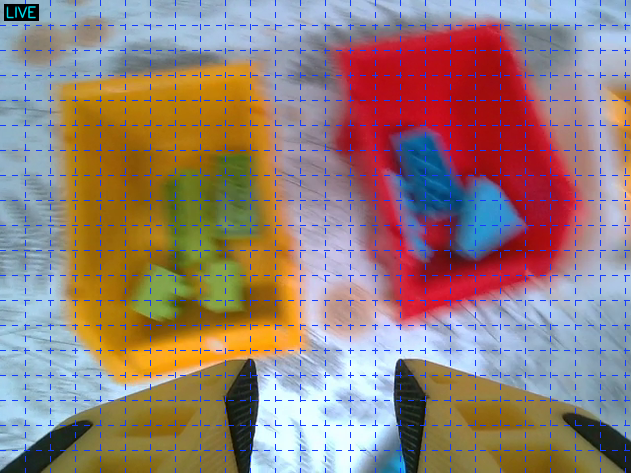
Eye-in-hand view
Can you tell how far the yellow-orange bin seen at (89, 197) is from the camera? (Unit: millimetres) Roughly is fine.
219 mm
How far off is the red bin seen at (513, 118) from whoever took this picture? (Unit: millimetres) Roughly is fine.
257 mm
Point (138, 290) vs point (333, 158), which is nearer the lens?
point (138, 290)
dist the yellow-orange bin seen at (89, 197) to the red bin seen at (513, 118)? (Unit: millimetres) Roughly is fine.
272 mm
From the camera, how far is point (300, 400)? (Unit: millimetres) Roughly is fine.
269 mm
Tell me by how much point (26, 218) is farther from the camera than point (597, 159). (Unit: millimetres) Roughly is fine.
41 mm
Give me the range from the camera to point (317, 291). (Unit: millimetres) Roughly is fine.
285 mm
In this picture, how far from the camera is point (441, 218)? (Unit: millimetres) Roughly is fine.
297 mm
